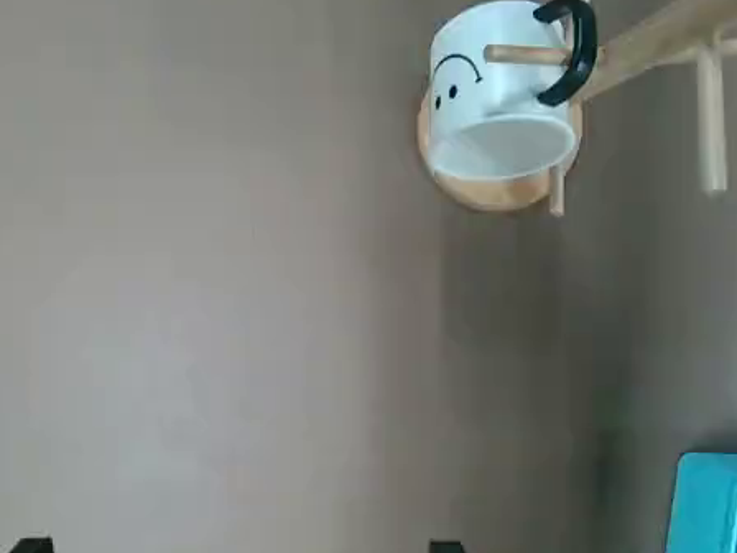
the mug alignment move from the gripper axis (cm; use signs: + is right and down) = 14.5, -15.8
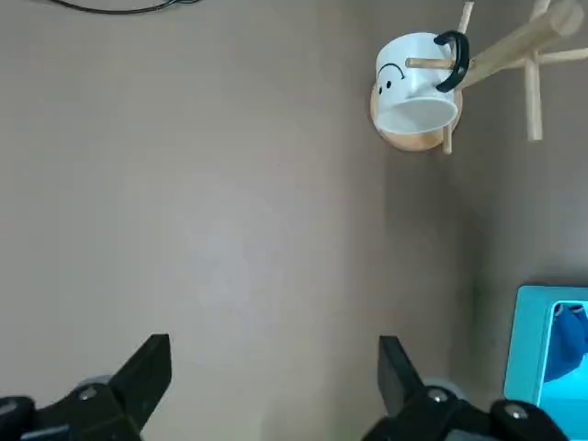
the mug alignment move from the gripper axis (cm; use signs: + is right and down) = 13.8, -16.3
